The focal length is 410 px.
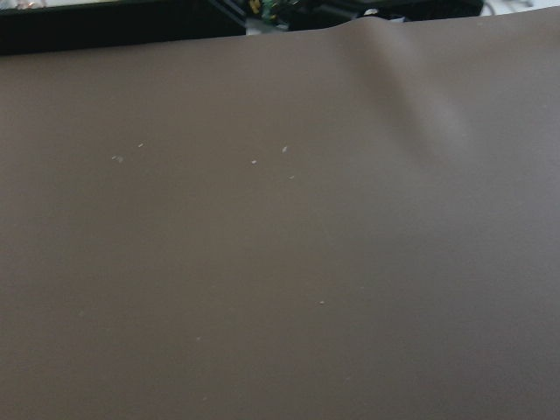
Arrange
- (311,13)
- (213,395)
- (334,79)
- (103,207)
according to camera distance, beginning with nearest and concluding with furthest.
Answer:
(213,395)
(103,207)
(334,79)
(311,13)

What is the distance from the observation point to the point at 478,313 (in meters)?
0.324

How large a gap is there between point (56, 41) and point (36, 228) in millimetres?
266

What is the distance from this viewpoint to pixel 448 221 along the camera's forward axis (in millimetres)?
372

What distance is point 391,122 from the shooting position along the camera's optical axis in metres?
0.443

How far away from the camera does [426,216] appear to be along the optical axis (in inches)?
14.74

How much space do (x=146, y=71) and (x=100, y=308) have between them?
0.967ft

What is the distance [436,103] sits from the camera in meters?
0.460

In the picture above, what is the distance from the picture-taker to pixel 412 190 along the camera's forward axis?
15.41 inches

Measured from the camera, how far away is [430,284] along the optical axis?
0.337 meters

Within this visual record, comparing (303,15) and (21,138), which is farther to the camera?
(303,15)

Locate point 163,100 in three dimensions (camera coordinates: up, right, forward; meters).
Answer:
(0.126, -0.131, 0.457)

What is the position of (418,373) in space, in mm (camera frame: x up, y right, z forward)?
(-118, 102, 299)

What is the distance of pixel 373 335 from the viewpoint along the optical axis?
31.4 cm

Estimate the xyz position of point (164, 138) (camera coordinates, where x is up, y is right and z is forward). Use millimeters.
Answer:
(77, -120, 424)

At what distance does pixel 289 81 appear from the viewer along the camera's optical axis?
0.478m

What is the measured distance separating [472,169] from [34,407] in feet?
1.391

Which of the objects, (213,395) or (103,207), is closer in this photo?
(213,395)

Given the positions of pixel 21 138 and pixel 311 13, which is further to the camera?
pixel 311 13

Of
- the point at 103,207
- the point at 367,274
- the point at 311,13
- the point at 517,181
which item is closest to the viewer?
the point at 367,274

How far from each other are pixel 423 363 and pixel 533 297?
113 mm

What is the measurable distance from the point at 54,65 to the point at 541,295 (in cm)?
56.9

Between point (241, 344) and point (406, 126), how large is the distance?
0.937ft
